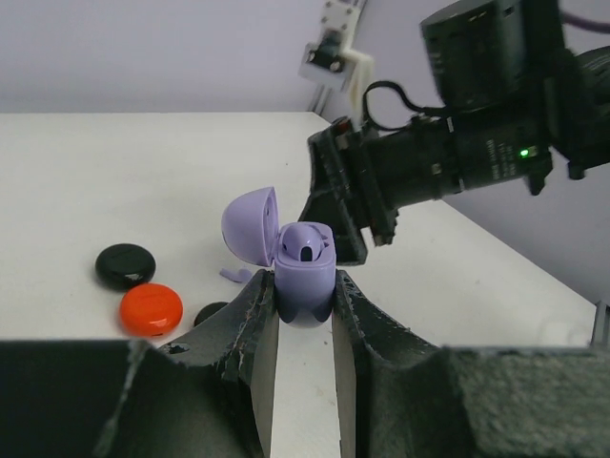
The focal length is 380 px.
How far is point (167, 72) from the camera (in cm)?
60.3
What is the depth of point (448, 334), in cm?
43.5
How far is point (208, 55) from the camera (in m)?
0.64
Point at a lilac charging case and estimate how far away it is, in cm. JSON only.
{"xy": [299, 248], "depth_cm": 11.8}
